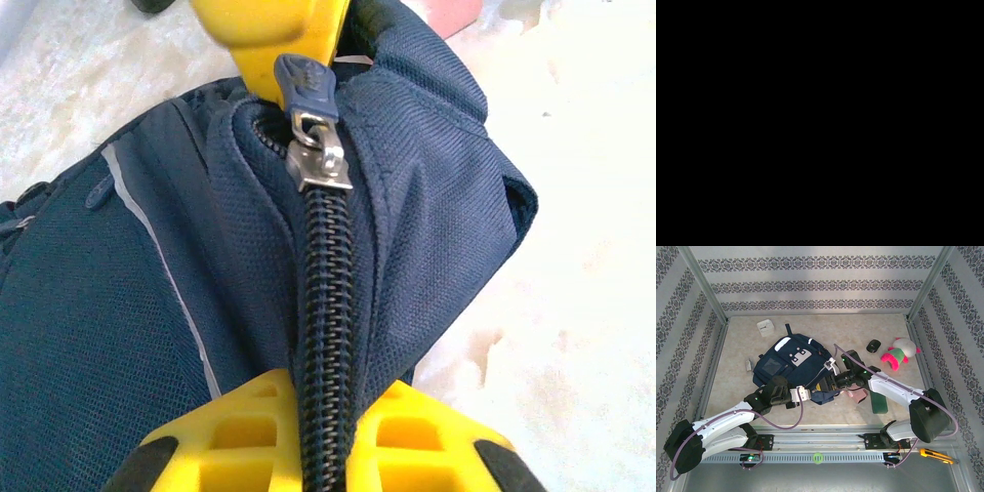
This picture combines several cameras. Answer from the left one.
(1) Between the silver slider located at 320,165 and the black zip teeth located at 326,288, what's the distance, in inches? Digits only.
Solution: 0.8
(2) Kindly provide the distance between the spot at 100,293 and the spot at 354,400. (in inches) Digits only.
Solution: 5.3
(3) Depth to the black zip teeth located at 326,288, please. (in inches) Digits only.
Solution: 2.3
